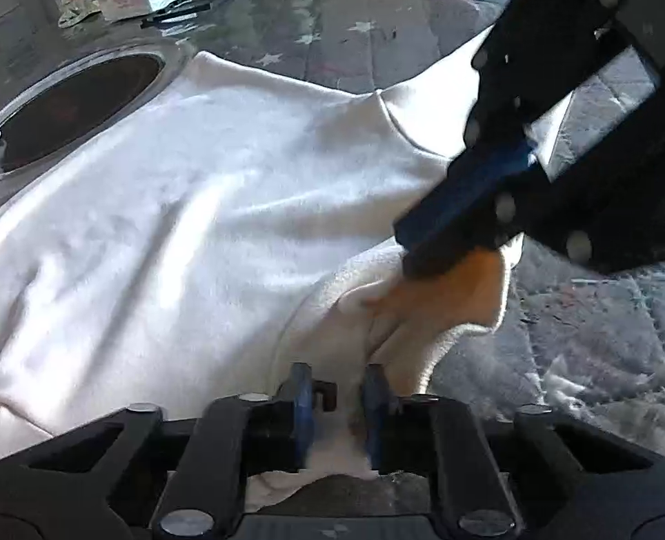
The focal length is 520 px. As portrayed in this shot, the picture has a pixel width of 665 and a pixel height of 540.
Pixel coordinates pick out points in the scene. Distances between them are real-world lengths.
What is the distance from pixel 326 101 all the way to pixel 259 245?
0.438 feet

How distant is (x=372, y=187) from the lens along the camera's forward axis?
249 millimetres

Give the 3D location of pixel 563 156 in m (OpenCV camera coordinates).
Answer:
(0.124, -0.060, 0.251)

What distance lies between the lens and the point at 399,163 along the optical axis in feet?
0.840

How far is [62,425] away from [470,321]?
0.524ft

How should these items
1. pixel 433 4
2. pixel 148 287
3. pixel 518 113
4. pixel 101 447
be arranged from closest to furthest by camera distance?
pixel 101 447 → pixel 518 113 → pixel 148 287 → pixel 433 4

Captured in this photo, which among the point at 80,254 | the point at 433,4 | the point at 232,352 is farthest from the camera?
the point at 433,4

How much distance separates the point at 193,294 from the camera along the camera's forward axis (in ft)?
0.738

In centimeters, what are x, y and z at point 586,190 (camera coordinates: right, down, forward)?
(6.3, -1.9, 11.4)

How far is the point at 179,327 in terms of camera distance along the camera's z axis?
21.2 cm

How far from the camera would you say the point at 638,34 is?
108 millimetres

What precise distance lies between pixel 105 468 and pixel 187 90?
1.215 ft

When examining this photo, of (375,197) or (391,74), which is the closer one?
(375,197)

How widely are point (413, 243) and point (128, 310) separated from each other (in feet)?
0.454

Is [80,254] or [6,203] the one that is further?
[6,203]

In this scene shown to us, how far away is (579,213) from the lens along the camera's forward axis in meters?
0.119

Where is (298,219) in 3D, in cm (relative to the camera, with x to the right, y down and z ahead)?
(-1.6, -2.4, 24.6)

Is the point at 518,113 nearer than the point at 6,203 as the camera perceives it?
Yes

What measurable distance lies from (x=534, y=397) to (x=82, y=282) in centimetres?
22.1

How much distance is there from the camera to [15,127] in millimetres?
480

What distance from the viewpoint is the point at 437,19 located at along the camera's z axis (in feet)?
1.368

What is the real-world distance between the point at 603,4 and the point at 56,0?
422.2 cm

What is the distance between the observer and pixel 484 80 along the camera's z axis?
0.506 ft
